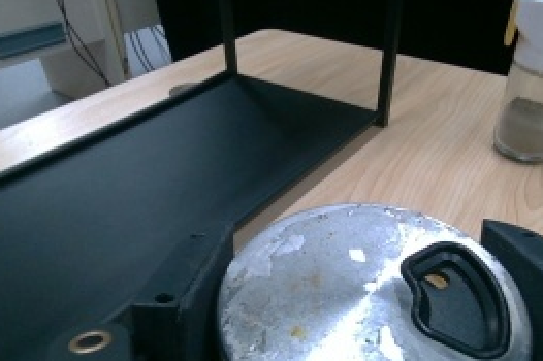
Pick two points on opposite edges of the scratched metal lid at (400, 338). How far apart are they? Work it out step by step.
Actual size ~ 5.0 cm
Endpoints: (221, 338), (529, 338)
Size in pixels = 529 - 221 = 308 px
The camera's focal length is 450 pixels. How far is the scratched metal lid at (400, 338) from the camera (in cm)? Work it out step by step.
Distance from the camera = focal length * actual size / size in pixels = 450 * 5.0 / 308 = 7.3 cm
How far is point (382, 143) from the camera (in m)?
0.47
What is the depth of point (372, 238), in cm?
9.0
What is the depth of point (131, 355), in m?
0.06
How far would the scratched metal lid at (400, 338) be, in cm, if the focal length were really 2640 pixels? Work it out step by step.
Distance from the camera = focal length * actual size / size in pixels = 2640 * 5.0 / 308 = 42.9 cm
